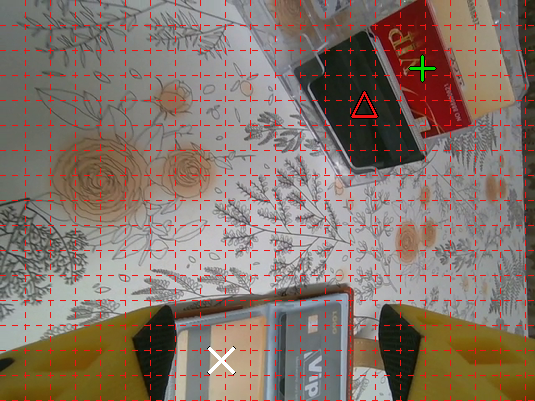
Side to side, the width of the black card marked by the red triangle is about 48 mm.
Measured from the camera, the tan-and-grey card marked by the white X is 172 mm away.
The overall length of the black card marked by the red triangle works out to 88 mm.
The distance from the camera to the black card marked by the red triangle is 207 mm.
